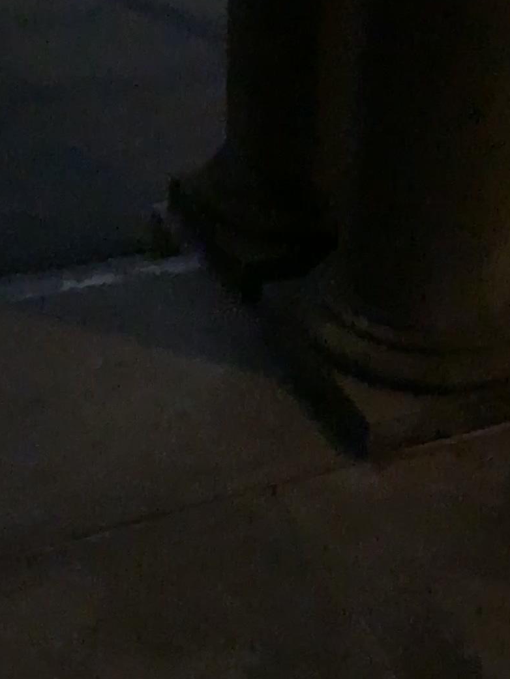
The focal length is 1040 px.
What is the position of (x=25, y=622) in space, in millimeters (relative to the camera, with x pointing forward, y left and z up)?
(1725, 381, -472)

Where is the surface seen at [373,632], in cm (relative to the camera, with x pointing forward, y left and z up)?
(173, -20, -49)

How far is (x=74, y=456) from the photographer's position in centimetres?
208

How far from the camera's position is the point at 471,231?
2.02 meters

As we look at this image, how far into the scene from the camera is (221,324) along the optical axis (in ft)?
8.29

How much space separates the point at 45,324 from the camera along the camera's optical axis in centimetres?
250

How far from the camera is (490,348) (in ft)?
7.11

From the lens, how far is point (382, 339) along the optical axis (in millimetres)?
2130

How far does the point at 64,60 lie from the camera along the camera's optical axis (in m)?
4.64

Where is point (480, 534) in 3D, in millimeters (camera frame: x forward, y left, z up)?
(1923, -423, -367)

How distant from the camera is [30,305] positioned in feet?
8.47

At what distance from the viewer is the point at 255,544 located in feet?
6.21
